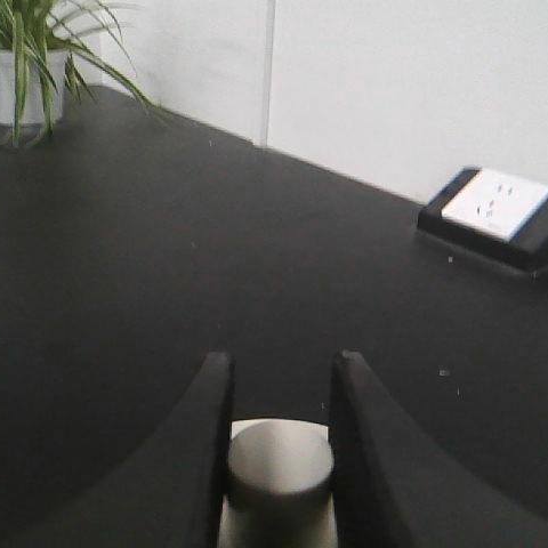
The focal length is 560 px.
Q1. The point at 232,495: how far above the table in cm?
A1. 16.0

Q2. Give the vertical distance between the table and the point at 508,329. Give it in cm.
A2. 0.0

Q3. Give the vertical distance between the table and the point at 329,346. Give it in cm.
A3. 0.0

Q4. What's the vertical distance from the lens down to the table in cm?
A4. 24.0

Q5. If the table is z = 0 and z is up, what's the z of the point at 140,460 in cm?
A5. 17.9

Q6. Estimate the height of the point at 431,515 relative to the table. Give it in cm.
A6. 18.3

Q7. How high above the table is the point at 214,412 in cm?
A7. 17.7

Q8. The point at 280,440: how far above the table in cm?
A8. 16.2

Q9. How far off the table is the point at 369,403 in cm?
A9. 17.7

